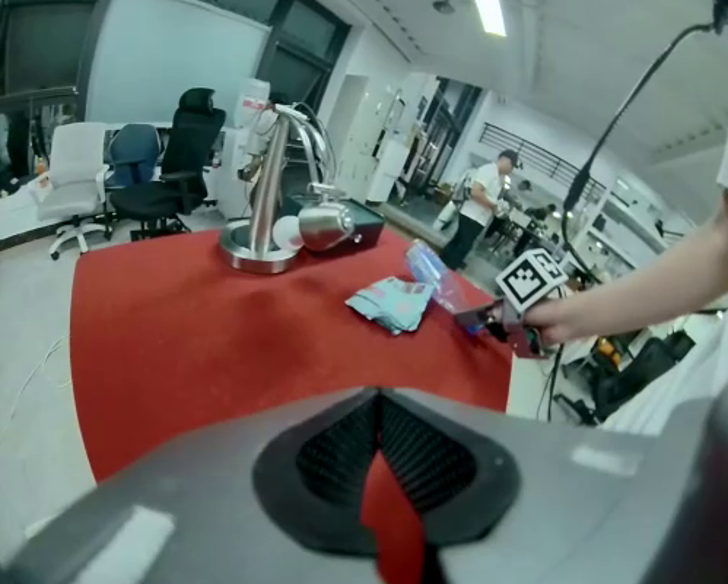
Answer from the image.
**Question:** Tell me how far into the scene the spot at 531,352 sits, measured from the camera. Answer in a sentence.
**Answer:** The distance between the lens and the spot at 531,352 is 0.288 meters.

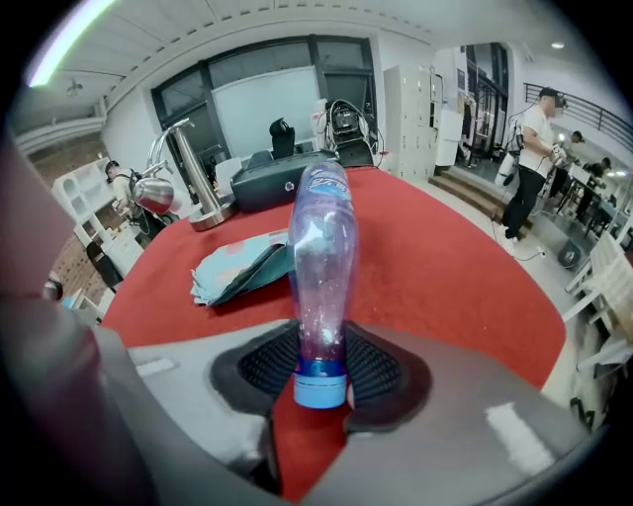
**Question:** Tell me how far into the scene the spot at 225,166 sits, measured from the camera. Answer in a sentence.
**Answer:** The distance between the lens and the spot at 225,166 is 1.797 meters.

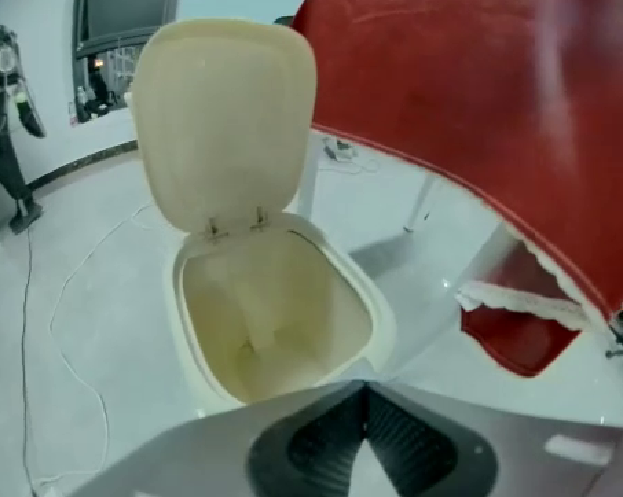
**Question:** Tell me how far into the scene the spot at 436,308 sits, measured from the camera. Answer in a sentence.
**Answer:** The distance between the lens and the spot at 436,308 is 0.671 meters.

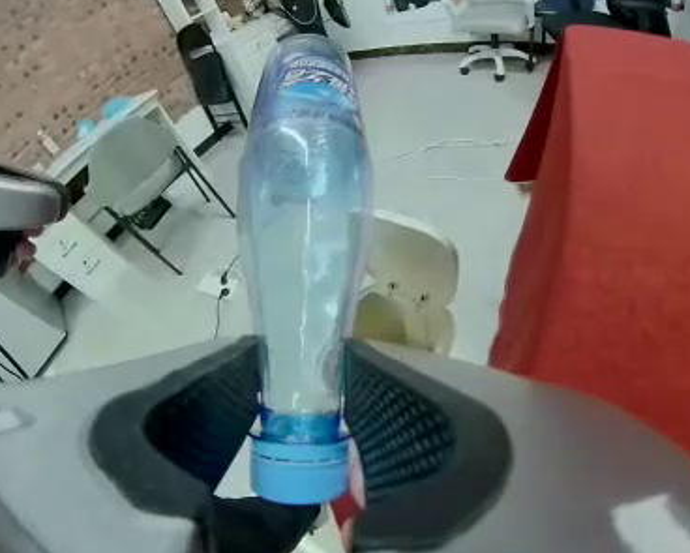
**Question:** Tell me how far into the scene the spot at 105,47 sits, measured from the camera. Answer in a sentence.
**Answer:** The distance between the lens and the spot at 105,47 is 1.079 meters.

